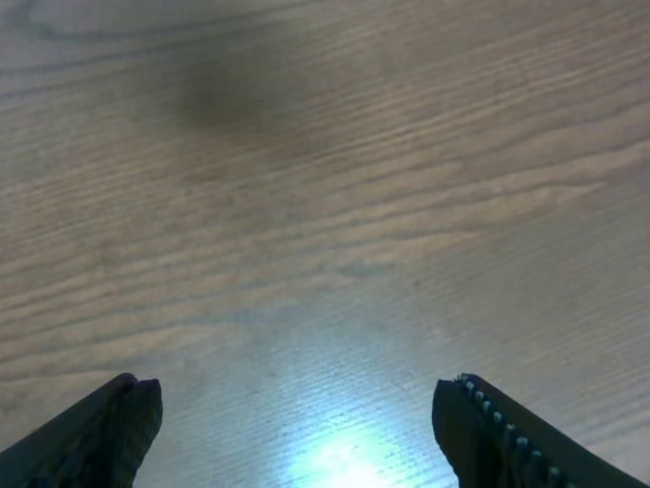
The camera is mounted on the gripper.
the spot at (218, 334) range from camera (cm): 29
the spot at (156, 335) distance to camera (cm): 29
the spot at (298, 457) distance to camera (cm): 29
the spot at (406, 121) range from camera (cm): 32
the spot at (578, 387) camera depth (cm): 32
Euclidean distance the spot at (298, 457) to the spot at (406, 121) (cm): 25
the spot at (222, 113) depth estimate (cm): 30
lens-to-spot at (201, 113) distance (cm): 30
